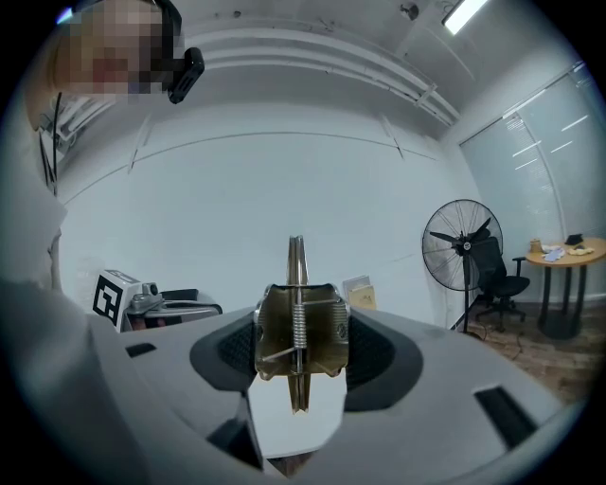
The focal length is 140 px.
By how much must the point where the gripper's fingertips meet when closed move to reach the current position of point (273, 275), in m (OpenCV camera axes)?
(-0.167, 0.151, 0.671)

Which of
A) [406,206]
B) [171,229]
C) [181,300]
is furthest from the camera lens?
[406,206]

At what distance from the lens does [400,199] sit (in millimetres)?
1067

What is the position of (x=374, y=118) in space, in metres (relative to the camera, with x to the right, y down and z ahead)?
(0.789, -1.348, 1.230)

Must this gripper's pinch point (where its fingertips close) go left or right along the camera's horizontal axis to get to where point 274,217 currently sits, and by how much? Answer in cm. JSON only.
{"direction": "left", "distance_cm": 17.1}

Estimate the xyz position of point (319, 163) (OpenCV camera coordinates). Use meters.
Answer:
(0.111, -0.543, 0.958)

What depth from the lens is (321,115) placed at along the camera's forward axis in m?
1.066

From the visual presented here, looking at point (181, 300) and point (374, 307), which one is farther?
point (374, 307)

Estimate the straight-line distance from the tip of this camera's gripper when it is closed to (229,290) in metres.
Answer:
0.771

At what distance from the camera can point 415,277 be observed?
97.7cm

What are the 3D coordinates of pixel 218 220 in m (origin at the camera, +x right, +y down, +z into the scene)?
(-0.505, -0.109, 0.764)

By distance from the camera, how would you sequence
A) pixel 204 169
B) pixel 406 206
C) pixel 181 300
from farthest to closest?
1. pixel 406 206
2. pixel 204 169
3. pixel 181 300

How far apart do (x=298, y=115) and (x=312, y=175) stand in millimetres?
656

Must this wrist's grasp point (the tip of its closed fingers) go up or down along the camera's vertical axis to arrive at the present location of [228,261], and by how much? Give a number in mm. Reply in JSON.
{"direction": "down", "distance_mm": 77}

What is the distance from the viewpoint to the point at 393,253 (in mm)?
961

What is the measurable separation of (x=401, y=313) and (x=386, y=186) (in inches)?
40.24

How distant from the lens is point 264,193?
33.19 inches

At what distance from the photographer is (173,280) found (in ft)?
2.146

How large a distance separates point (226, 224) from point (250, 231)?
0.492ft

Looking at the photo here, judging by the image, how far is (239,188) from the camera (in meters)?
0.816

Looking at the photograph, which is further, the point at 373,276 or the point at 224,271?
the point at 373,276

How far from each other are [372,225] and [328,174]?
48.1 cm

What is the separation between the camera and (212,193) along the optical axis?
77.9 cm

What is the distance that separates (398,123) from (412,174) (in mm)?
847

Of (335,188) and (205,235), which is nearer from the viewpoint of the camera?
(205,235)

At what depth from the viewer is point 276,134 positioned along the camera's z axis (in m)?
0.933

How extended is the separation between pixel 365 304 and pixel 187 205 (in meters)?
1.250
